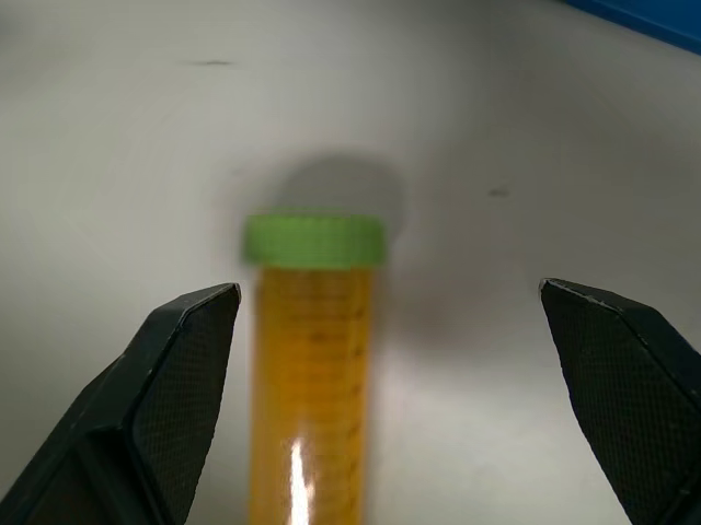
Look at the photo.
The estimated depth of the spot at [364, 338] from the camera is 11.6 cm.
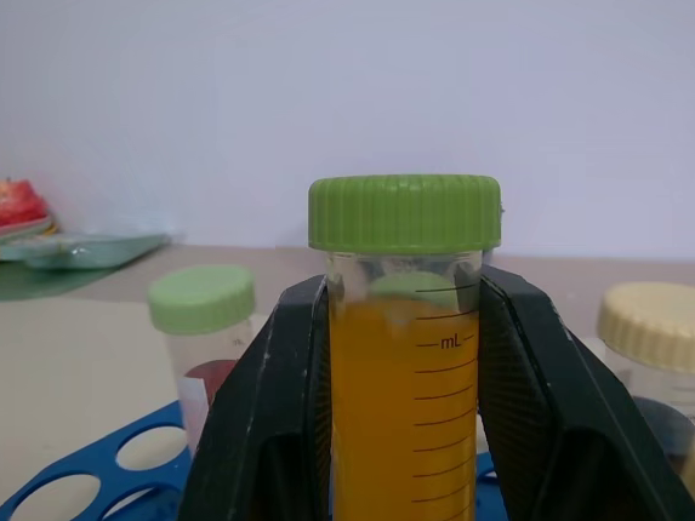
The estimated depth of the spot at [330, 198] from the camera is 7.9 cm.
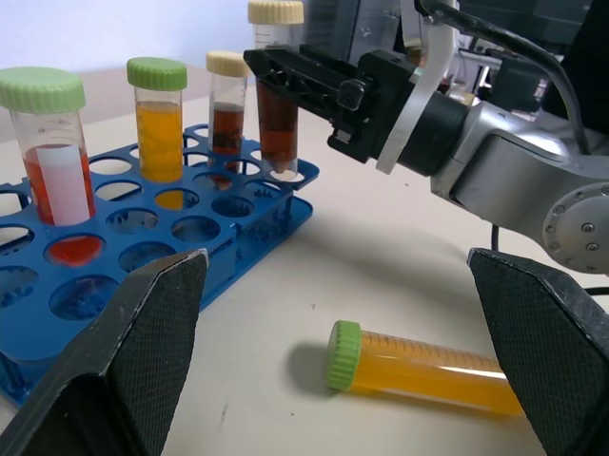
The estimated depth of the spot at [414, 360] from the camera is 18.6 cm.
